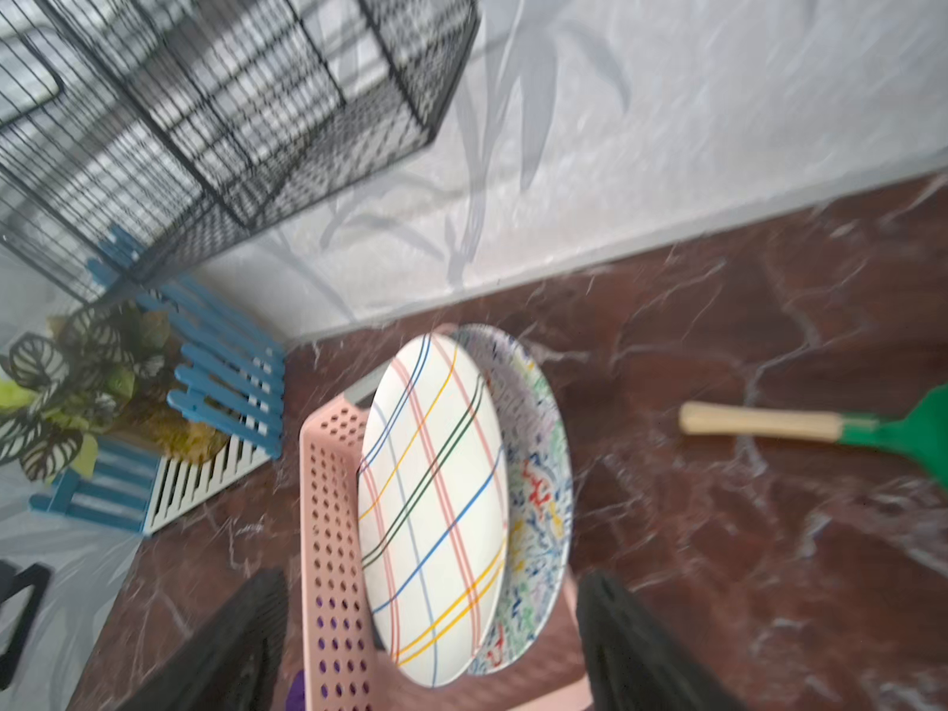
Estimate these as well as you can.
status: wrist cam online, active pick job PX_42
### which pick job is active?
The active pick job is PX_42.

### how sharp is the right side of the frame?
a bit blurry

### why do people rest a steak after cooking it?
Resting helps the meat hold onto its juices when you cut it.

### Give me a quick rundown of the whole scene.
A pink basket holding two patterned plates sits on a dark reddish-brown marbled surface, with a green tool with a light wooden handle off to the right. On the left there's a leafy plant by a small blue and white fence-like piece, and a black wire mesh container is above it. The wall behind is pale with grey leaf shapes on it.

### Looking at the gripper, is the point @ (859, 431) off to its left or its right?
Right, judging by the image.

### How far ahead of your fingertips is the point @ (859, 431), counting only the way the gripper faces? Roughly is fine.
Looks like 15 centimeters.

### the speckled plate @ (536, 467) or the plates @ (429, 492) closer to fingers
The answer is the speckled plate.

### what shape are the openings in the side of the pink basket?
small and roundish

